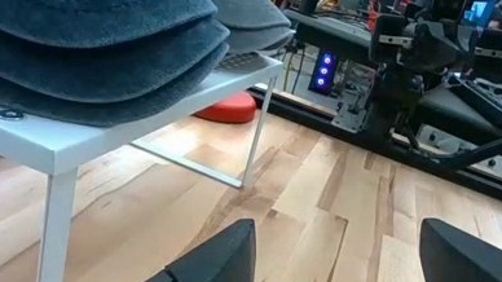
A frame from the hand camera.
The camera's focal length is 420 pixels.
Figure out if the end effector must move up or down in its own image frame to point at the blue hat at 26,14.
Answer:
up
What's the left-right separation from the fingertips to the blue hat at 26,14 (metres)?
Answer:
0.126 meters to the left
